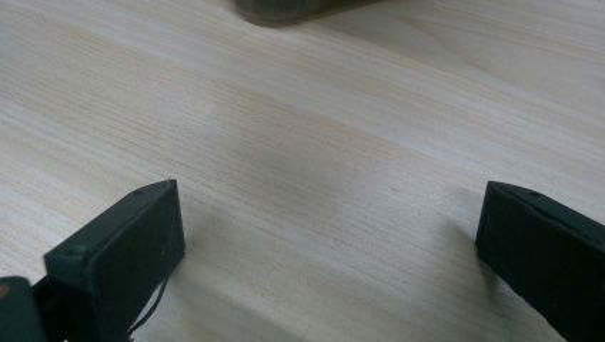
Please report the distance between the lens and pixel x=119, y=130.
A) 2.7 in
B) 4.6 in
B)
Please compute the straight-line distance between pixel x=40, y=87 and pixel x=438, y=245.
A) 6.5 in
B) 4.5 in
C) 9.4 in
A)
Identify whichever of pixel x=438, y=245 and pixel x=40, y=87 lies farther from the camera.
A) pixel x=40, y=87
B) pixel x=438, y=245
A)
